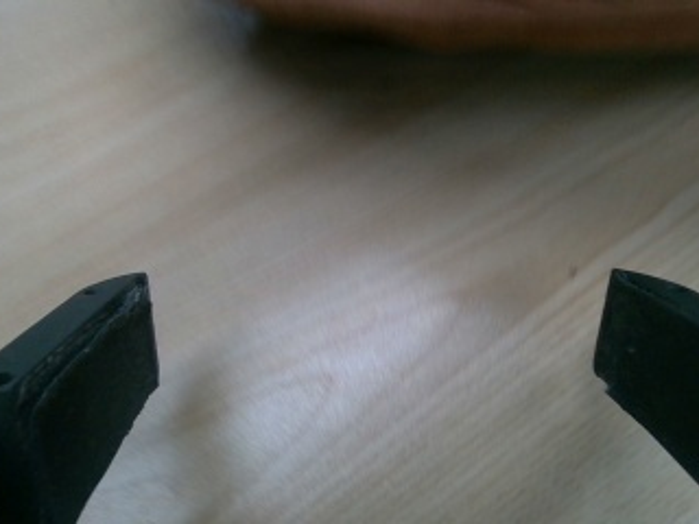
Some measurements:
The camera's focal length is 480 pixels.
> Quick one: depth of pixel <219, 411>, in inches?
5.3 inches.
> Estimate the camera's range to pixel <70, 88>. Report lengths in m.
0.182 metres.
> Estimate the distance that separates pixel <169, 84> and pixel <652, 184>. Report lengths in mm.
182 millimetres.
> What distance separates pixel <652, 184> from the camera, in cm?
16.9 centimetres.
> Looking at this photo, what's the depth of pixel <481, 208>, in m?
0.164 metres.
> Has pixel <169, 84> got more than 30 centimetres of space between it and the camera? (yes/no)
No.
